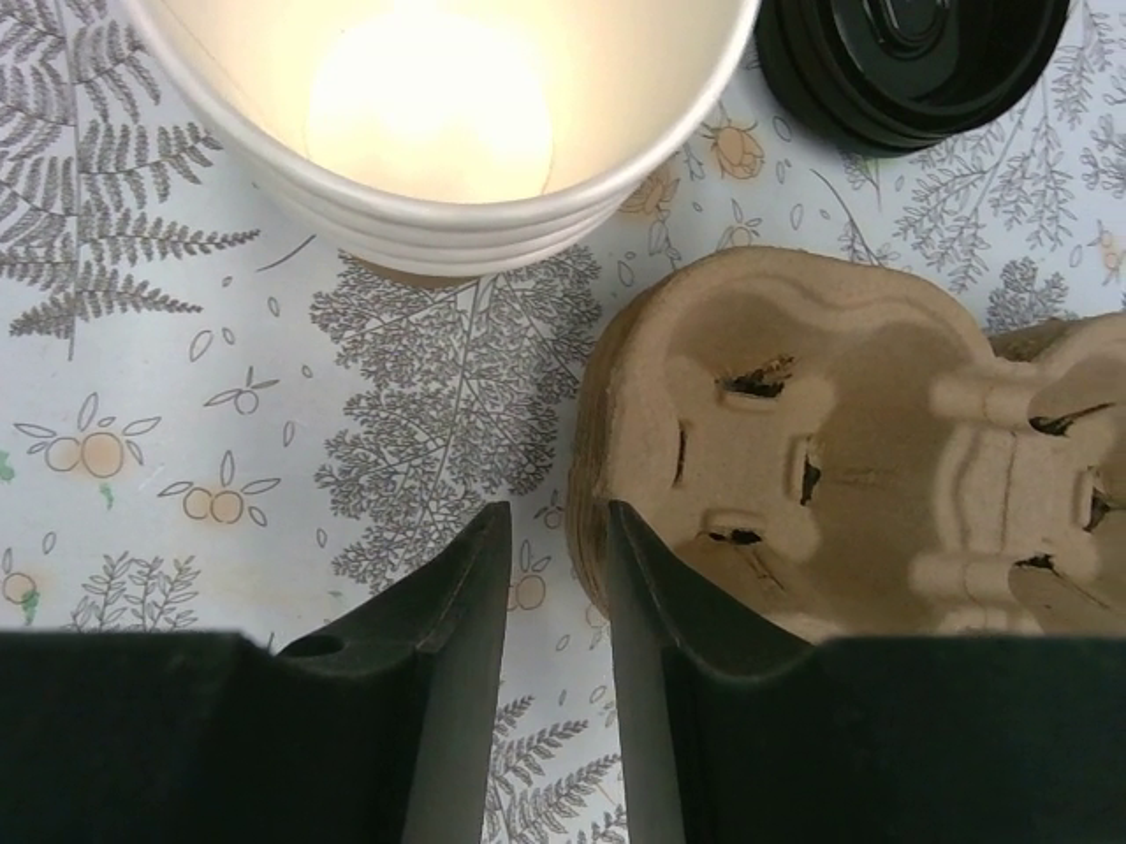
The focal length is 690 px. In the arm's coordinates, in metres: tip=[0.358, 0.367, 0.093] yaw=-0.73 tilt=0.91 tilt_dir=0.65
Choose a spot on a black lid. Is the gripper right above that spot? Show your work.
Black lid: at (889, 78)
Where the gripper would land: (504, 493)
Offset right in the picture ≈ 0.120 m
Offset up in the picture ≈ 0.134 m
Picture right, in the arm's axes = (cos(yaw), sin(yaw)) = (cos(-0.73), sin(-0.73)) = (0.745, -0.667)
Picture up, in the arm's axes = (-sin(yaw), cos(yaw)) = (0.667, 0.745)
Move = offset right × picture right + offset up × picture up = 0.120 × (0.745, -0.667) + 0.134 × (0.667, 0.745) = (0.179, 0.020) m
New position = tip + move = (0.358, 0.367) + (0.179, 0.020) = (0.537, 0.387) m
Distance to move = √(0.179² + 0.020²) = 0.180 m
Lined up (within 0.02 m)? 0.180 ≥ 0.02, so no
